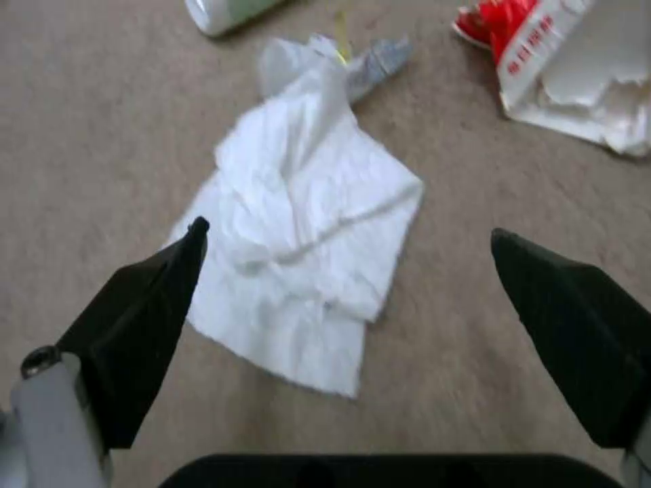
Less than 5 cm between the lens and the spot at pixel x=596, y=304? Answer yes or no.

No

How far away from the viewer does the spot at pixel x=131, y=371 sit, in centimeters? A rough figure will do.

8

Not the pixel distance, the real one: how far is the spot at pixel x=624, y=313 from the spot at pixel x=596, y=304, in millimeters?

5

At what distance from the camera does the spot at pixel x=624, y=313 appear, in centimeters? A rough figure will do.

8

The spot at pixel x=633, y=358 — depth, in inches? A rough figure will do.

3

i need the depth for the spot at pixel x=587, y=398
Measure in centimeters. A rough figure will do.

8

